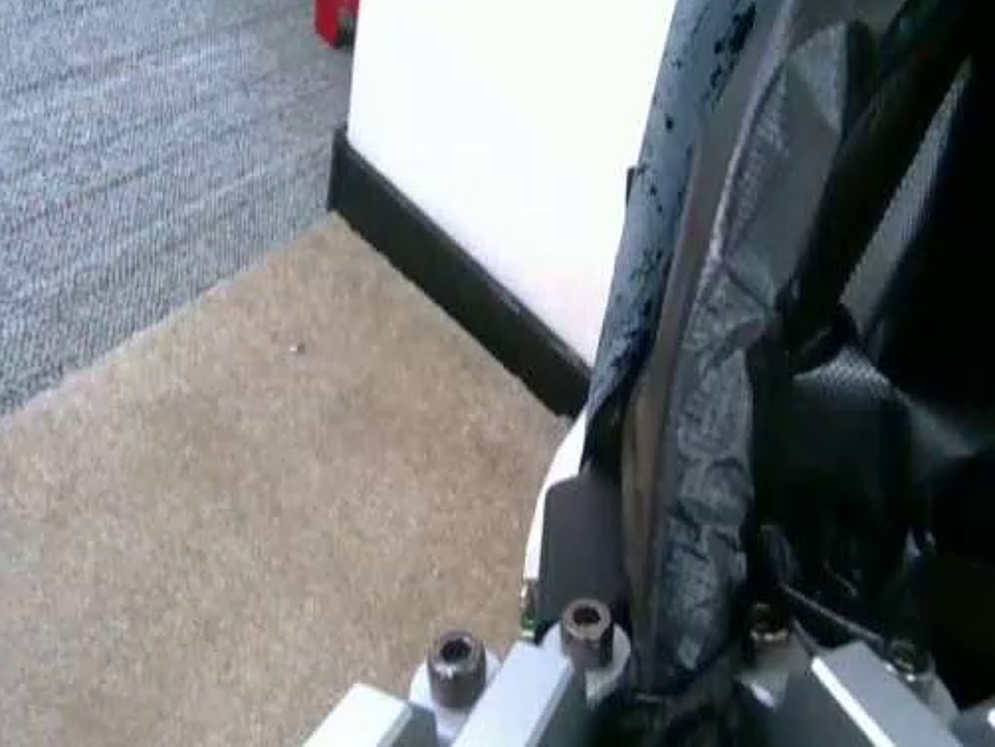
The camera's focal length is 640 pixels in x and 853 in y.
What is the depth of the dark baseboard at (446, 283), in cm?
56.0
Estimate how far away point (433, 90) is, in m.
0.493
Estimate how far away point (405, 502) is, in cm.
46.7
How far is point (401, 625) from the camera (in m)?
0.423
